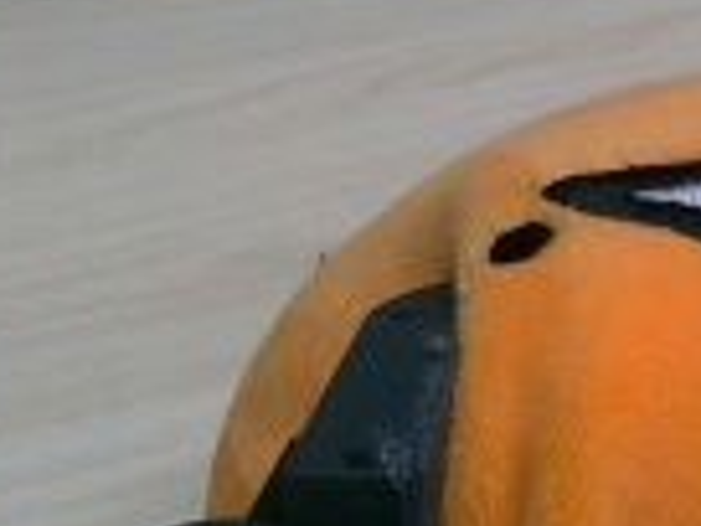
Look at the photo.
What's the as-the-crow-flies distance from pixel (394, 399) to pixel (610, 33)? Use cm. 30.1 centimetres.
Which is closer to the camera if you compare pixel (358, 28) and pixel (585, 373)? Pixel (585, 373).
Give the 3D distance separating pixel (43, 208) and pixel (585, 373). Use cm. 24.1 centimetres.
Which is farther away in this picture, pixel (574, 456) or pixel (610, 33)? Pixel (610, 33).
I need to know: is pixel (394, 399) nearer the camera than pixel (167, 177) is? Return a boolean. True
